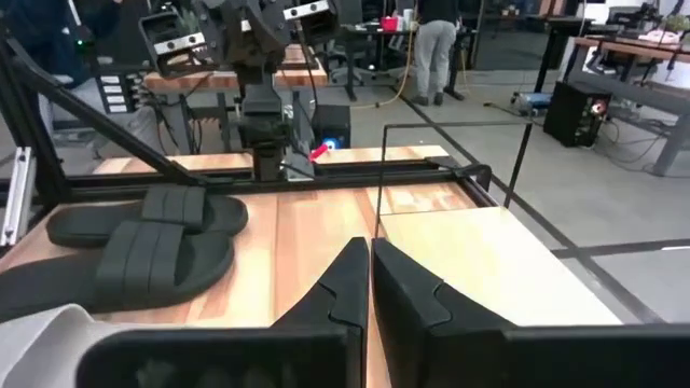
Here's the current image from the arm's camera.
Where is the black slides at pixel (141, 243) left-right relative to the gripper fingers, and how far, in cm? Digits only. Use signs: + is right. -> -25.1
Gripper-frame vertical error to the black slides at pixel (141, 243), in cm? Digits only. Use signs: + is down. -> 14.8
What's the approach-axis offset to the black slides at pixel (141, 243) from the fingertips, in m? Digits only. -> 0.272
